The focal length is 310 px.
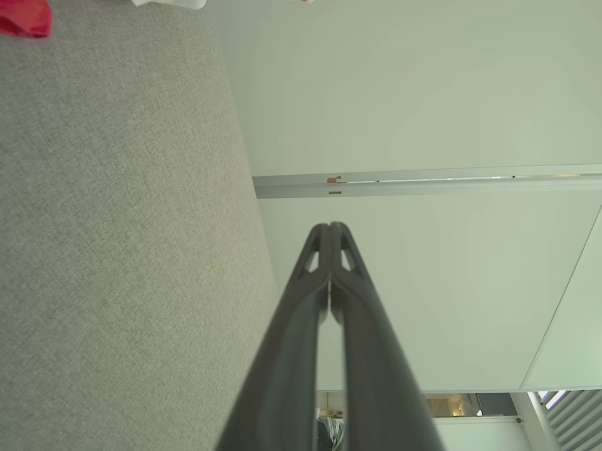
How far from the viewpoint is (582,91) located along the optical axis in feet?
1.851

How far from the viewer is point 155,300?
0.782ft

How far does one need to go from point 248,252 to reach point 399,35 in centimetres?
52.2

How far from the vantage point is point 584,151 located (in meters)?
0.627

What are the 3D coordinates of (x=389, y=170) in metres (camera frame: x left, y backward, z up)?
(-0.225, -0.751, 0.140)

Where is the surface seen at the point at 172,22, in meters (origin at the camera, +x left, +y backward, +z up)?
(0.110, -0.256, 0.175)

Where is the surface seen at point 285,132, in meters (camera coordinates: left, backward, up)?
(0.038, -0.743, 0.231)

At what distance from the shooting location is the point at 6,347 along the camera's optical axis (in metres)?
0.143

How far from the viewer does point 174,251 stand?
0.259 metres

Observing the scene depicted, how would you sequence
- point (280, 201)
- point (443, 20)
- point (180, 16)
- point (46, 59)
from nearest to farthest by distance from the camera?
point (46, 59) < point (180, 16) < point (443, 20) < point (280, 201)

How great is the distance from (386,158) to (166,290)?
0.621m

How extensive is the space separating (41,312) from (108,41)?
164 millimetres

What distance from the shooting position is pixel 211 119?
0.328 meters

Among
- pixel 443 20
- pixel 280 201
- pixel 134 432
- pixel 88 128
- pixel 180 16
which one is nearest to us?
pixel 88 128

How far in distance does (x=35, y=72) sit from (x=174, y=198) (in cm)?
12.5

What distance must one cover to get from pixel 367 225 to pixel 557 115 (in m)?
0.498

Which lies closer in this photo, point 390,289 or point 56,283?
point 56,283

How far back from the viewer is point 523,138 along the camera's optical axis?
63.2 centimetres

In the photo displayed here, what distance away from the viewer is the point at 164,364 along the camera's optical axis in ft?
0.819

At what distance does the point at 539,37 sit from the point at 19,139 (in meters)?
0.777

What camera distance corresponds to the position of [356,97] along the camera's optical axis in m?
0.668

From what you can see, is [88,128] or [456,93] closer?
[88,128]

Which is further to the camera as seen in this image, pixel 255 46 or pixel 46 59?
pixel 255 46
